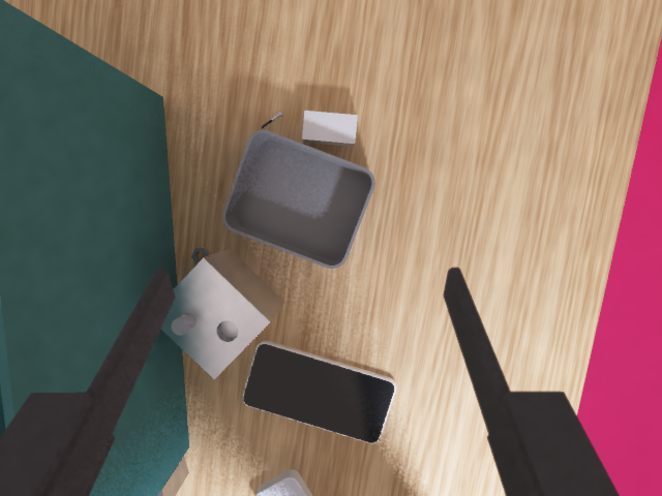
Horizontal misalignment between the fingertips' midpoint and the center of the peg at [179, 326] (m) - 0.14m
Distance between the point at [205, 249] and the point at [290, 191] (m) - 0.11m
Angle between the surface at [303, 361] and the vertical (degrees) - 89 deg
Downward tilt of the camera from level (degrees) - 84 deg
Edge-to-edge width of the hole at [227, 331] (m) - 0.02m
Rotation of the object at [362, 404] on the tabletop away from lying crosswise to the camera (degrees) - 17 deg
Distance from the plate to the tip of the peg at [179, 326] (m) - 0.02m
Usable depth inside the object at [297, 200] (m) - 0.04m
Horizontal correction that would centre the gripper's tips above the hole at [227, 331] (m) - 0.12m
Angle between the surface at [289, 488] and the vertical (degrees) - 90 deg
